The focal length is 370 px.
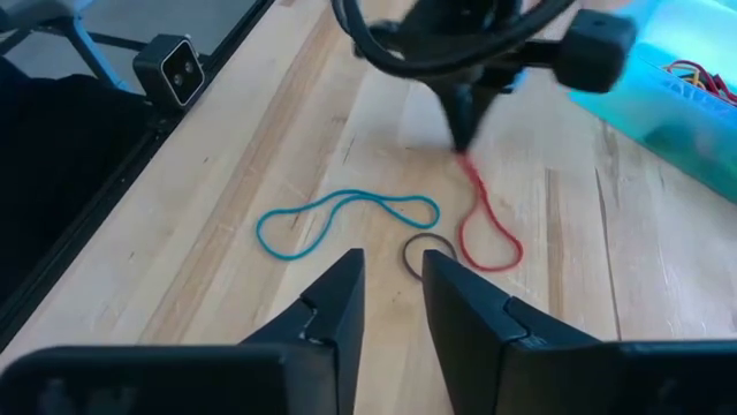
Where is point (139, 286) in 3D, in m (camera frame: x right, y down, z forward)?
(-0.148, 0.052, 0.243)

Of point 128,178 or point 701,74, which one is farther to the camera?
point 701,74

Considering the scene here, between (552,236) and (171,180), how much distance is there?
0.29m

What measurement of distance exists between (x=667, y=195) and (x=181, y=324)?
38.1cm

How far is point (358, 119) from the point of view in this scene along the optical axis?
1.116 ft

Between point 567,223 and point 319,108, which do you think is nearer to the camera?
point 567,223

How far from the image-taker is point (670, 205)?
30.1 cm

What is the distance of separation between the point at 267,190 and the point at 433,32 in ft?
0.54

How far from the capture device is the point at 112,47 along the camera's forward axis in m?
1.73

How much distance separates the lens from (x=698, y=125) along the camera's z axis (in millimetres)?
293

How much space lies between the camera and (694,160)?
0.31 m

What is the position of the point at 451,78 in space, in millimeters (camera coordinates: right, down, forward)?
(59, -88, 259)

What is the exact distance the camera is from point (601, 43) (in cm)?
20.7

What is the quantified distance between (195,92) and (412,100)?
0.20m

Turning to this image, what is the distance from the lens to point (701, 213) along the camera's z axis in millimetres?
298

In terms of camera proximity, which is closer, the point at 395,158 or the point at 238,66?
the point at 395,158

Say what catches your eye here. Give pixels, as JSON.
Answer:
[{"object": "small dark rubber band", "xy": [404, 254]}, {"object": "red rubber band", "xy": [487, 225]}, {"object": "blue rubber band", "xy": [362, 194]}]

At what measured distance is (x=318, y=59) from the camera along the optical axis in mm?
388
